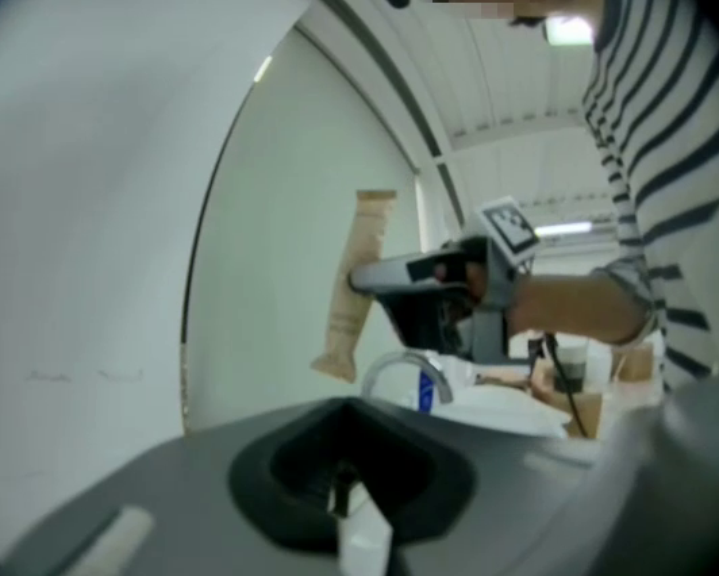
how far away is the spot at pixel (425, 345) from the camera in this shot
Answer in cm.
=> Approximately 20.9 cm.
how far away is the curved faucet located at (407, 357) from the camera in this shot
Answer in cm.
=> Approximately 30.7 cm.
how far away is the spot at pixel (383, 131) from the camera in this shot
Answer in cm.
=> Approximately 128.5 cm.
